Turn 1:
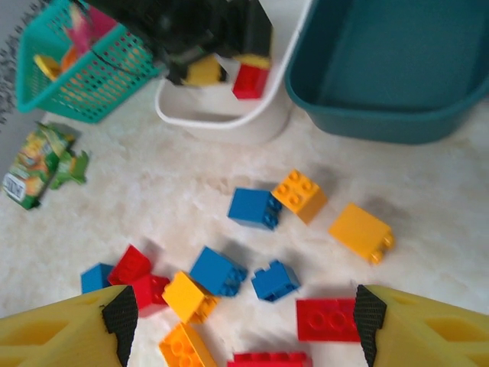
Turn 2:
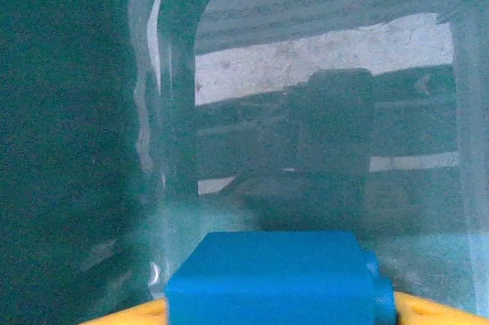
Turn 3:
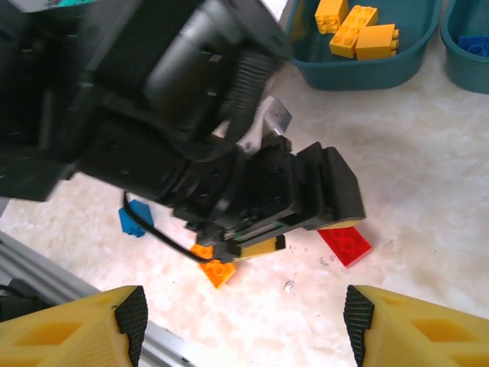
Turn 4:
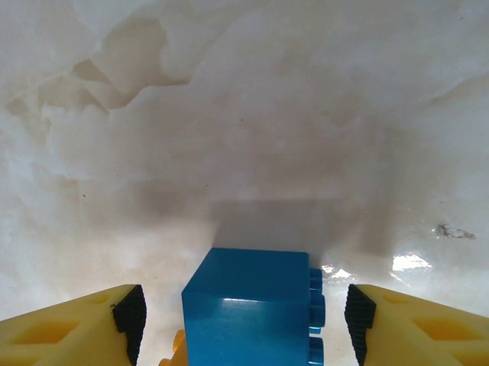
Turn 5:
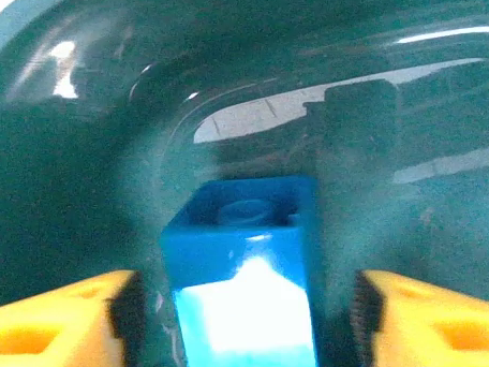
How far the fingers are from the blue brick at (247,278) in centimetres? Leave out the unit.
0.3

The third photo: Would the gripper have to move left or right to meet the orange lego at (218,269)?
left

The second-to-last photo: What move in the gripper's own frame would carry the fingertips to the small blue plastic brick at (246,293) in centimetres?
0.0 left, 0.5 up, 0.2 back

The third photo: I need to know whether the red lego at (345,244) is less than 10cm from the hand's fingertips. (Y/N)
N.

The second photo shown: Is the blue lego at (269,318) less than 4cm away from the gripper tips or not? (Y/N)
Y.

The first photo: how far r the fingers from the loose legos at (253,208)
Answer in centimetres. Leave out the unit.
19.3

